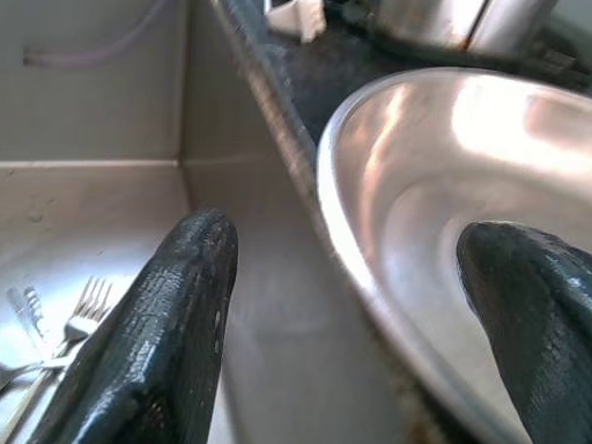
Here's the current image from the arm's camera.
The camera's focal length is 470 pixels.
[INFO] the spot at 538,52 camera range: 35cm
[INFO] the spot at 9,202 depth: 43cm
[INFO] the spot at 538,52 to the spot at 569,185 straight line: 20cm
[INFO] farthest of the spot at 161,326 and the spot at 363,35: the spot at 363,35
